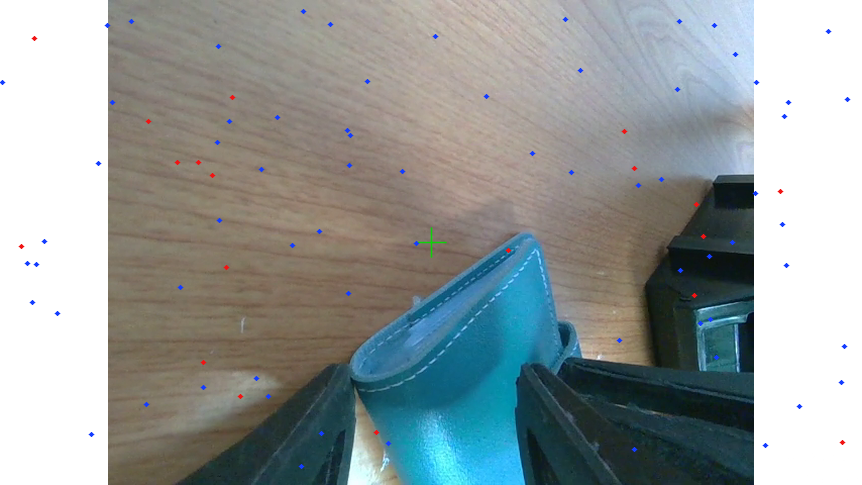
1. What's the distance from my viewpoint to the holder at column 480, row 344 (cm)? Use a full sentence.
Relative to the camera, the holder at column 480, row 344 sits at a depth of 10.1cm.
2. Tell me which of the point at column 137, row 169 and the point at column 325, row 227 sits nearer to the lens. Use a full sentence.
Between the point at column 325, row 227 and the point at column 137, row 169, the nearer to the camera turns out to be the point at column 137, row 169.
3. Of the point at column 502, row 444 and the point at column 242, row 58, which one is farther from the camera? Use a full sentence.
Comparing the point at column 242, row 58 with the point at column 502, row 444, the object at greater depth is the point at column 502, row 444.
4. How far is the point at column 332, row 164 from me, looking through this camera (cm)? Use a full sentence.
Along the camera's viewing axis, the point at column 332, row 164 is 9.2cm out.
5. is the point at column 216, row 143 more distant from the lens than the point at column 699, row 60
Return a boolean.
False
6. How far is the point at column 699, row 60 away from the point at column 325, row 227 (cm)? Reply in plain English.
Straight-line distance, the point at column 699, row 60 to the point at column 325, row 227: 28.0cm.
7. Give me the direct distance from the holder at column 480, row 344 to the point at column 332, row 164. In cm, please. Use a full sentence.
Between the holder at column 480, row 344 and the point at column 332, row 164, the distance is 5.7cm.
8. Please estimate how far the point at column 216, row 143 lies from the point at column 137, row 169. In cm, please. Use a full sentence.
Going straight from the point at column 216, row 143 to the point at column 137, row 169 covers 1.4cm.
